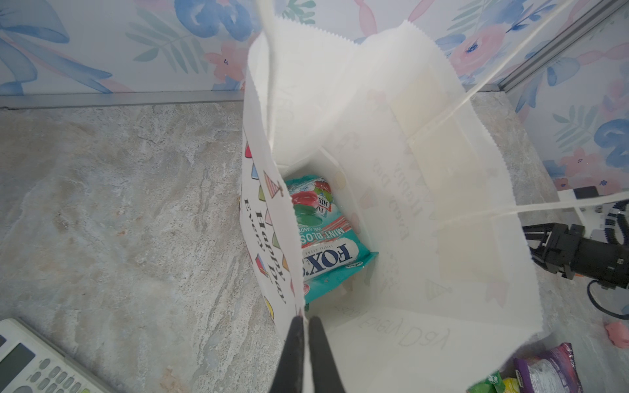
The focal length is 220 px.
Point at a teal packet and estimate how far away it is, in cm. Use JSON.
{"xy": [335, 254], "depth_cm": 26.2}
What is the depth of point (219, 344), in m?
0.297
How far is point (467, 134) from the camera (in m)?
0.157
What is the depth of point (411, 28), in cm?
14.8
